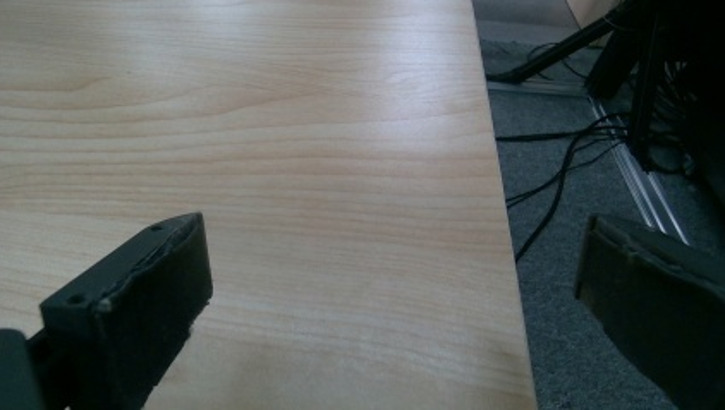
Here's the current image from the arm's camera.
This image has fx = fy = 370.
Verify: the spot at [301, 105] has smaller depth from the camera than the spot at [86, 364].
[1] No
[2] Yes
=> 1
in the picture how much farther away the spot at [706, 131] is than the spot at [93, 196]
[1] 541.5 cm
[2] 296.4 cm
[3] 88.7 cm
[4] 162.2 cm
=> 3
Please tell me the depth of the spot at [143, 268] as seen from the camera.
[1] 6.5 cm
[2] 10.0 cm
=> 1
The spot at [423, 383] — depth?
[1] 3.6 cm
[2] 6.2 cm
[3] 10.7 cm
=> 3
Can you measure the spot at [143, 268] to the spot at [86, 364]?
[1] 16.7 cm
[2] 7.7 cm
[3] 3.5 cm
[4] 1.6 cm
=> 4
What's the camera depth reading for the spot at [646, 69]?
[1] 224.9 cm
[2] 106.2 cm
[3] 72.9 cm
[4] 154.5 cm
=> 2
Quick check: how far is the spot at [93, 196] from the spot at [423, 383]?
[1] 66.8 cm
[2] 146.2 cm
[3] 13.9 cm
[4] 30.5 cm
=> 3
